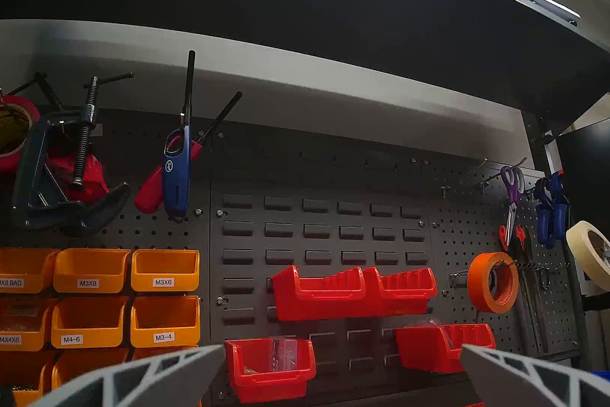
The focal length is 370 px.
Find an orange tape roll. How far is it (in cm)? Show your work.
Pixel: (483, 264)
Edges: (493, 253), (493, 312)
Apparent span = 312 - 253 = 59 px
Actual span: about 11.2 cm
Distance from the camera = focal length * actual span / apparent span = 370 * 11.2 / 59 = 70.2 cm
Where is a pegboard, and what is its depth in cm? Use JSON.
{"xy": [316, 202], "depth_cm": 70.8}
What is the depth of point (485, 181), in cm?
90.9
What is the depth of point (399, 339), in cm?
68.8
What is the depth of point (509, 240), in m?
0.828
